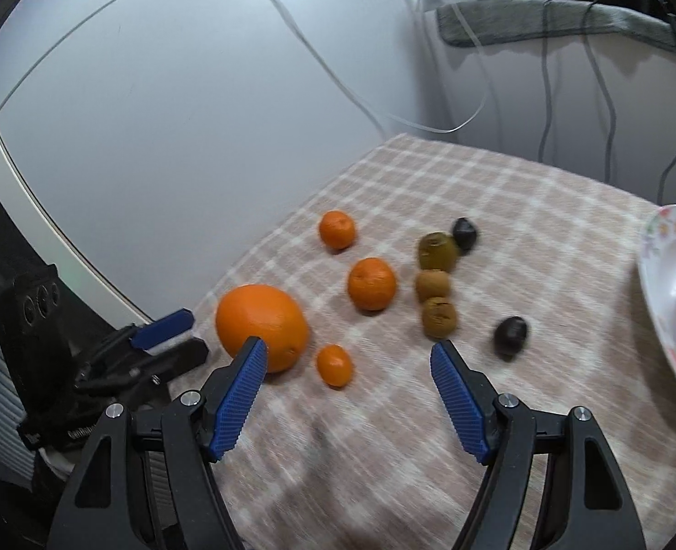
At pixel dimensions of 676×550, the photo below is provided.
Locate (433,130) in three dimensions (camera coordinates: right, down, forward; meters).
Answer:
(0.181, -0.278, 0.468)

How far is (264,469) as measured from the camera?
15.5 centimetres

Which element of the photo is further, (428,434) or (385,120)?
(385,120)

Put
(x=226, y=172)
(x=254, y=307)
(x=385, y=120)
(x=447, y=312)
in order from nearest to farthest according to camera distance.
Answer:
(x=447, y=312) → (x=254, y=307) → (x=226, y=172) → (x=385, y=120)

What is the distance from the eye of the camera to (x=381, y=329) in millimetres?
196

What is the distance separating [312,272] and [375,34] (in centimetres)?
38.4

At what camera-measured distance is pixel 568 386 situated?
11.2 cm

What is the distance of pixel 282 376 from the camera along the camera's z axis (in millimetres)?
203

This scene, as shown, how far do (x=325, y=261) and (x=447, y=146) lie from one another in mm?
228

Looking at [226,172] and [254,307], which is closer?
[254,307]

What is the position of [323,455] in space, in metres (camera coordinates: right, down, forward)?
(-0.010, 0.112, 0.149)

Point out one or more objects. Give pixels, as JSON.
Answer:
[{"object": "glazed china plate", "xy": [664, 274]}]

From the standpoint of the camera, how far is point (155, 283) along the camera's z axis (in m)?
0.299

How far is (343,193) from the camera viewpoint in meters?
0.345

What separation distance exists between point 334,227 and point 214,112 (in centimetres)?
19.7

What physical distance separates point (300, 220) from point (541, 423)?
0.324 metres

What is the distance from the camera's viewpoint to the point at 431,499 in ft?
0.354

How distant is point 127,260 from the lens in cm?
26.7
